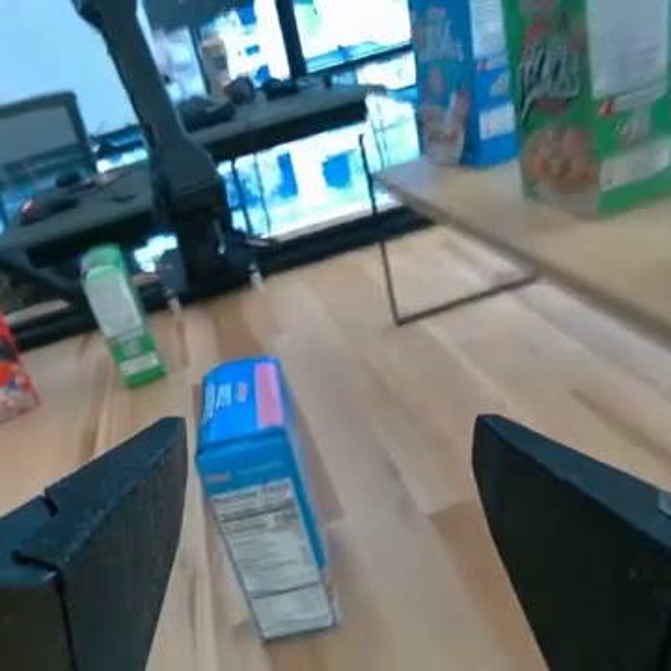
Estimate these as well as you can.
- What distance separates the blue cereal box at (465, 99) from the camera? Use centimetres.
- Roughly 42.1 cm.
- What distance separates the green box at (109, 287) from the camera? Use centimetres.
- Roughly 55.4 cm.
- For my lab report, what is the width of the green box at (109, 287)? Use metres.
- Roughly 0.042 m.
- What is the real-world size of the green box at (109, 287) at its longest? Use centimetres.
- Roughly 14.1 cm.
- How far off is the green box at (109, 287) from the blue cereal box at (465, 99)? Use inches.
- Roughly 13.3 in.
